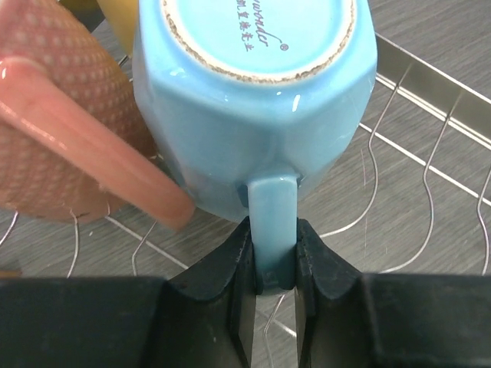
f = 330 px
In image coordinates where x increases rightward, what sign, negative or positive, does the horizontal displacement from the pink mug at (55,147) to the light blue cup at (254,68) have?

positive

Suppose the picture is reflected across a vertical line. Would the pink mug at (55,147) then sit to the left or right of the light blue cup at (254,68)?

right

In image coordinates where y increases downward, which object has the smaller y value: the light blue cup at (254,68) or the pink mug at (55,147)?

the light blue cup

